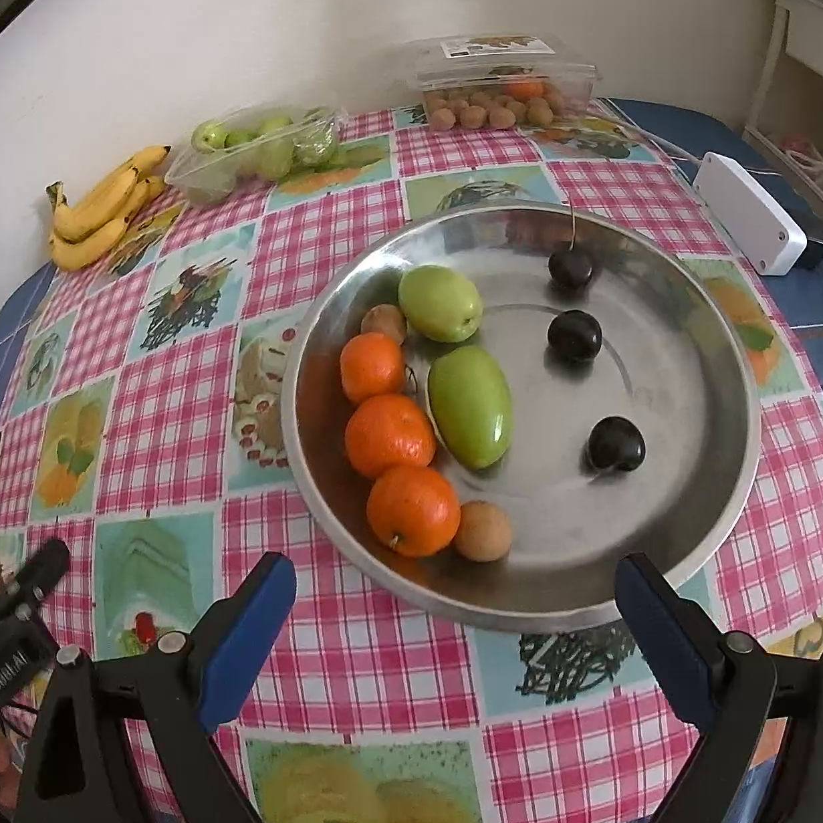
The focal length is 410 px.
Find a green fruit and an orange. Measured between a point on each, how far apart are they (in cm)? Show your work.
Green fruit: pixel (471, 404), depth ≈ 16.8 cm
Orange: pixel (411, 509), depth ≈ 14.5 cm
Difference across the image ≈ 4.6 cm
Depth difference = 16.8 - 14.5 = 2.3 cm
Distance = √(difference across the image² + depth difference²) = √(4.6² + 2.3²) = 5.1 cm
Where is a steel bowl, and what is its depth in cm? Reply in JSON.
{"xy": [671, 368], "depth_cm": 19.8}
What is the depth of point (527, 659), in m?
0.155
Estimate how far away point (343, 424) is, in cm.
19.5
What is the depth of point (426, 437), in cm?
17.1
